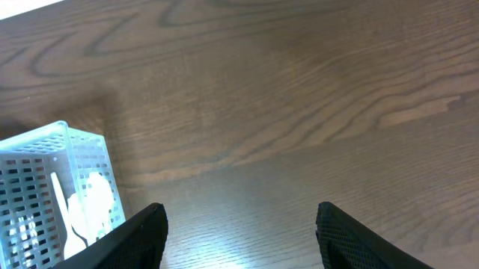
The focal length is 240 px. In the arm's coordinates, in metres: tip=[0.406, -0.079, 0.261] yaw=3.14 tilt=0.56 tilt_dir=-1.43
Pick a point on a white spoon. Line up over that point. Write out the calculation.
White spoon: at (73, 243)
Going straight down, the gripper lands at: (254, 178)
Gap right in the image ~ -0.278 m
Gap up in the image ~ -0.102 m
Image right, in the arm's axes = (cos(yaw), sin(yaw)) = (cos(3.14), sin(3.14)) = (-1.000, 0.002)
Image up, in the arm's axes = (-sin(yaw), cos(yaw)) = (-0.002, -1.000)
Move = gap right * image right + gap up * image up = -0.278 * (-1.000, 0.002) + (-0.102) * (-0.002, -1.000) = (0.278, 0.101) m
Target = tip + move = (0.406, -0.079) + (0.278, 0.101) = (0.684, 0.022) m
Distance to move = sqrt(0.278**2 + 0.101**2) = 0.296 m
Lined up to begin with (within 0.02 m)? 0.296 >= 0.02, so no
